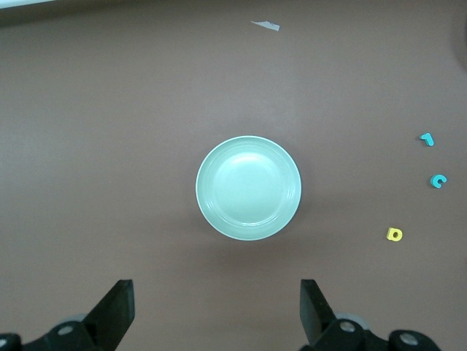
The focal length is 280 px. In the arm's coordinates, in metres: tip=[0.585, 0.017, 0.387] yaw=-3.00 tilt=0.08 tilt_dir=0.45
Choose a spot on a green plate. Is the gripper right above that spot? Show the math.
Green plate: pixel (249, 184)
Spot straight below the gripper: (245, 188)
Offset right in the image ≈ 0.006 m
Offset up in the image ≈ 0.007 m
Image right, in the arm's axes = (cos(yaw), sin(yaw)) = (cos(-3.00), sin(-3.00)) = (-0.990, -0.141)
Image up, in the arm's axes = (-sin(yaw), cos(yaw)) = (0.141, -0.990)
Move = offset right × image right + offset up × image up = 0.006 × (-0.990, -0.141) + 0.007 × (0.141, -0.990) = (-0.005, -0.008) m
Target = tip + move = (0.585, 0.017) + (-0.005, -0.008) = (0.580, 0.009) m
Length of the move = √((-0.005)² + (-0.008)²) = 0.009 m
Lined up (within 0.02 m)? 0.009 < 0.02, so yes
